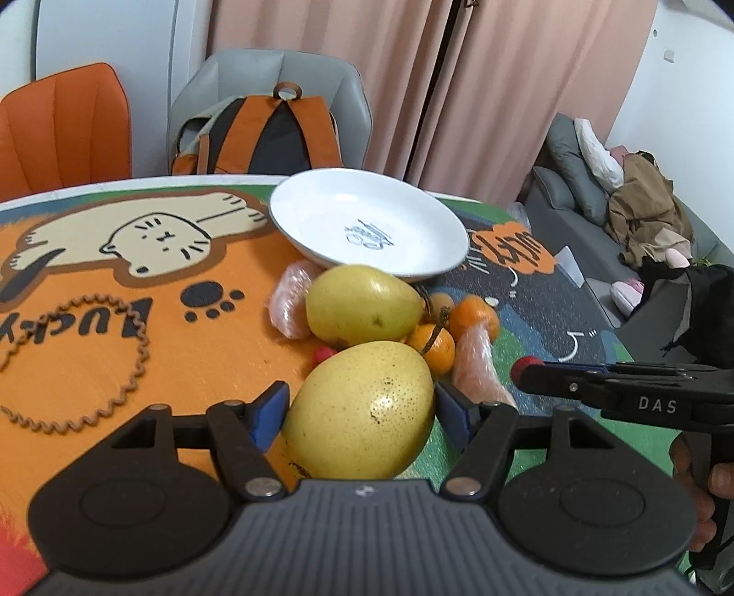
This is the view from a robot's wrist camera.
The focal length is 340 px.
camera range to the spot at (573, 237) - 1568 mm.
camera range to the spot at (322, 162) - 642 mm.
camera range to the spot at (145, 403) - 184 mm.
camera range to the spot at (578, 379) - 157 mm.
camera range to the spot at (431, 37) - 1128 mm.
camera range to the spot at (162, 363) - 208 mm.
